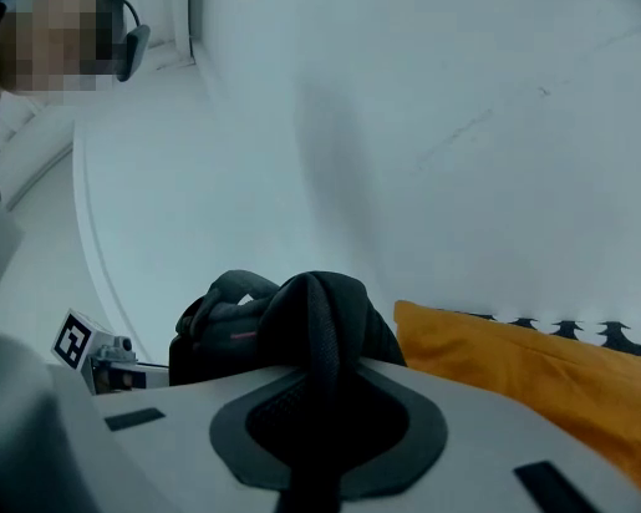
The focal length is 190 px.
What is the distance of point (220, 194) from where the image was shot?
33.31 inches

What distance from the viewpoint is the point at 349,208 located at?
45.2 cm

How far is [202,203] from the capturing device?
0.812 metres

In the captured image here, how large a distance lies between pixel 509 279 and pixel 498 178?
5.76 inches

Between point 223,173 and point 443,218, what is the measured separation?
0.967m

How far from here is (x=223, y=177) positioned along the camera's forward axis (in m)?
0.855

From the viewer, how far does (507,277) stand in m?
0.199

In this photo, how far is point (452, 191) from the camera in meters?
0.232

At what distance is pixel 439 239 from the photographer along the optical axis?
28.3 cm

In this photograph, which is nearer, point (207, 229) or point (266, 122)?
point (266, 122)

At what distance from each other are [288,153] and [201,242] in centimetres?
56.1

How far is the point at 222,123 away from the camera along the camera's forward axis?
2.824ft

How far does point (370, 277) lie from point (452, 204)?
0.962ft

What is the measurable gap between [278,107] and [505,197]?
0.608 m

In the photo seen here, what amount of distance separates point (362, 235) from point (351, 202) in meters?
0.086

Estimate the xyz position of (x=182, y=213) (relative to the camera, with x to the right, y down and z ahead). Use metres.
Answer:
(-0.645, -0.206, 0.777)

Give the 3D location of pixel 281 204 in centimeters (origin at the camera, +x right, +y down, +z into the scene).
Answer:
(-16.1, -21.4, 76.7)

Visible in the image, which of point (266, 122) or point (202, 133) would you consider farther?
point (202, 133)

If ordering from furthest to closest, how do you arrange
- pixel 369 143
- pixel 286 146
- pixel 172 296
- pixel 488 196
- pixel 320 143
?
pixel 172 296, pixel 286 146, pixel 320 143, pixel 369 143, pixel 488 196

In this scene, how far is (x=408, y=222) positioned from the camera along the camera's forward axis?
32.4 centimetres

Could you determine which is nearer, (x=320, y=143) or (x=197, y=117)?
(x=320, y=143)

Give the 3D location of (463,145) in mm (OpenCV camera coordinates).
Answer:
(185, -152, 190)

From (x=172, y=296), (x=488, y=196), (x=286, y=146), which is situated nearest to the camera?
(x=488, y=196)
